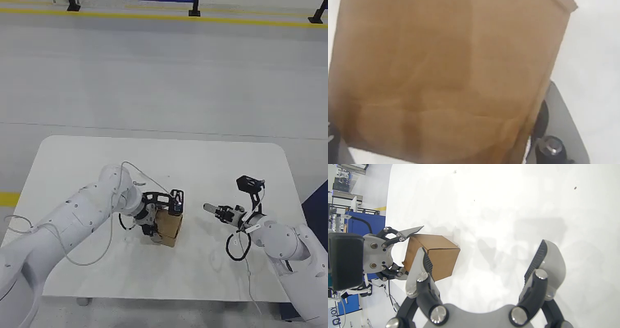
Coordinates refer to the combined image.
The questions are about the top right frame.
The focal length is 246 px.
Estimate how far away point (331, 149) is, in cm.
7.8
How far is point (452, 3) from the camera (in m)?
0.084
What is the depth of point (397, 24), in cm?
8.7
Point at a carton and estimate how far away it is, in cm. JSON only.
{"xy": [449, 49], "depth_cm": 8.8}
